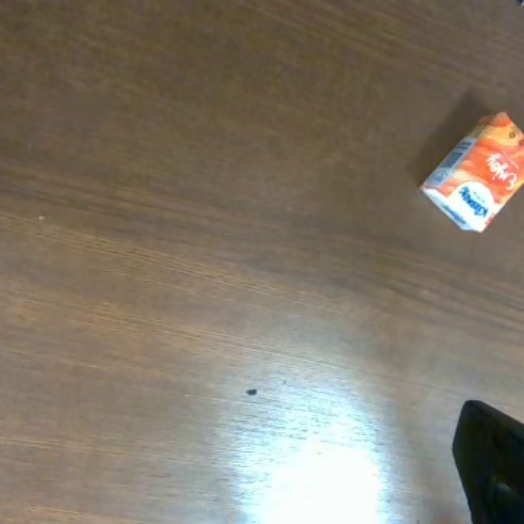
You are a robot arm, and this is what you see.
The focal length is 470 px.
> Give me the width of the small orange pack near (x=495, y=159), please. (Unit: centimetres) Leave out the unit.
5.5
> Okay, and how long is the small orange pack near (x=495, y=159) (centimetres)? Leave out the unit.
8.0
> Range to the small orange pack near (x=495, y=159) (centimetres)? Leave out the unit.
34.5
